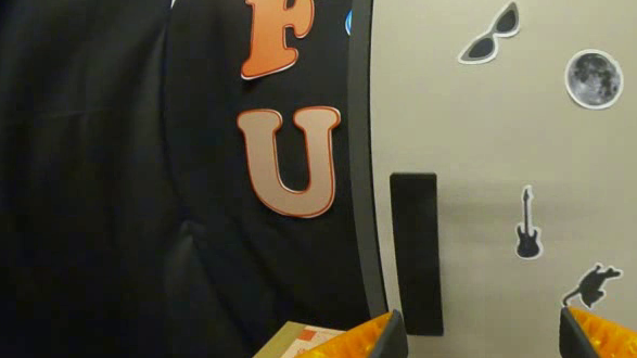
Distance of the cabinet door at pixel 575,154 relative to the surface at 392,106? 0.134 m or so.
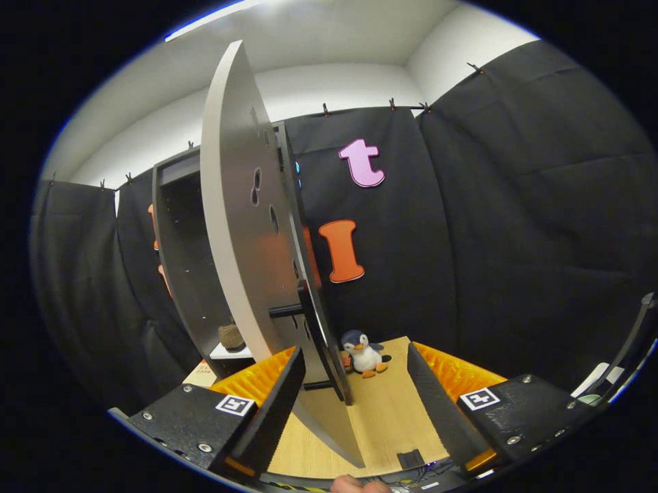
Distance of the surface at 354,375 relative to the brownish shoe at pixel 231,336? 0.475 m or so.
